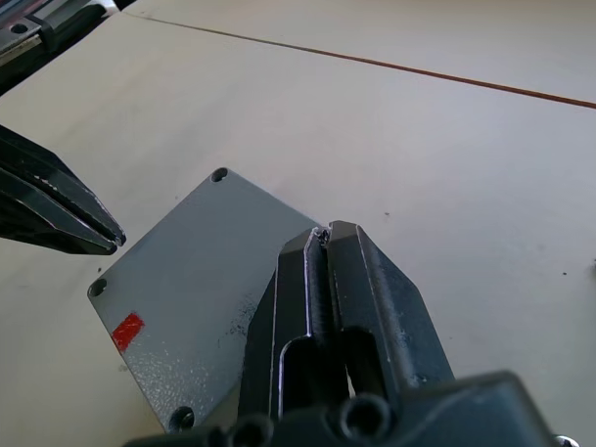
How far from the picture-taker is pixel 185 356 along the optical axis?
10.3 centimetres

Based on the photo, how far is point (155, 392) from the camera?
0.340ft

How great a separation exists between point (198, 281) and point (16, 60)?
111mm

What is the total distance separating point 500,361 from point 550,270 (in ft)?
0.145

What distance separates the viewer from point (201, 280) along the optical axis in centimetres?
11.6

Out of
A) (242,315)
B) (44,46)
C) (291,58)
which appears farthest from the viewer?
(291,58)

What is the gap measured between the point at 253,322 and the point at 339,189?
12.3 cm

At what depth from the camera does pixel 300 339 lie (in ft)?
0.207

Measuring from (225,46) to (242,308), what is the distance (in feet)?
0.995

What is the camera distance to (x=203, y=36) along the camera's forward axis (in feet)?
1.226

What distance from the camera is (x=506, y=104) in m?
0.207

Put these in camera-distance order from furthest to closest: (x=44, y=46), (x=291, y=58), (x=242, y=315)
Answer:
1. (x=291, y=58)
2. (x=44, y=46)
3. (x=242, y=315)

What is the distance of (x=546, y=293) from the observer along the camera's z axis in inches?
5.57

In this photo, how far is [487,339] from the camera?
135mm

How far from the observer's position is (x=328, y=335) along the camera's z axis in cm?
6.6

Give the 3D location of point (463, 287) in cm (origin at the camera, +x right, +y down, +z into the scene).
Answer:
(6.5, 2.5, 14.9)

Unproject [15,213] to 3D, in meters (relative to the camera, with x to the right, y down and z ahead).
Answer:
(-0.093, -0.003, 0.125)

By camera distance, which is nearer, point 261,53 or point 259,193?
point 259,193

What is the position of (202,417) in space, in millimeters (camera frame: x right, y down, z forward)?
(-23, 46, 90)

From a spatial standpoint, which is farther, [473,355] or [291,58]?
[291,58]

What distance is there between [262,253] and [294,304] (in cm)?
4.5
